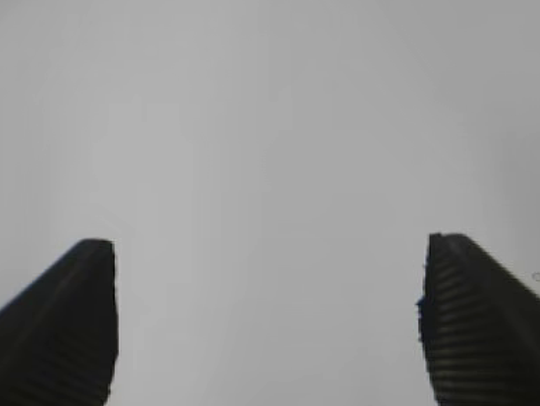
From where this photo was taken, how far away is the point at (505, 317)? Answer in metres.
About 0.090 metres.
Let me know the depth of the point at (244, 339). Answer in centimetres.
About 35.6 centimetres.
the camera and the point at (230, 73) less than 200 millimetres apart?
No.
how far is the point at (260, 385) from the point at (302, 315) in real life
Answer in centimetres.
About 4.2 centimetres.
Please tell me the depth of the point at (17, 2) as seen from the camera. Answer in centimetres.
About 47.4 centimetres.
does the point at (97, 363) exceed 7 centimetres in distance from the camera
Yes.
